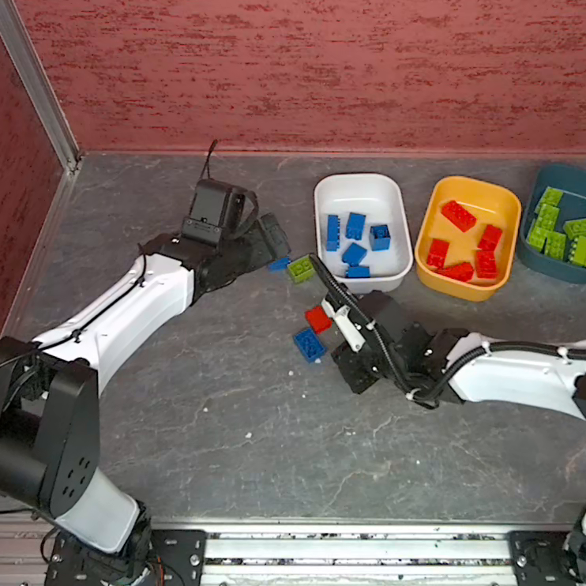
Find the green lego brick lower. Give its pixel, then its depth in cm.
(546, 221), 108.2 cm
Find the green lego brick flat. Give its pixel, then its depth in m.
(585, 227), 1.096 m
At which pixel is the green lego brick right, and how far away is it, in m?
(550, 208), 1.107 m
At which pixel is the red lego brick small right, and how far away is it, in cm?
(454, 211), 112.2 cm
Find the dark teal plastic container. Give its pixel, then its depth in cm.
(571, 216), 109.2 cm
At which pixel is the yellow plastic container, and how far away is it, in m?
(467, 237), 1.097 m
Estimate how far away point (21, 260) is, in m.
1.09
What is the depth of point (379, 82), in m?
1.12
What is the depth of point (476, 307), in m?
1.00
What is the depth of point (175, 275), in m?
0.60
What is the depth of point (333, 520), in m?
0.80
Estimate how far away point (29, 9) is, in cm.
100.8
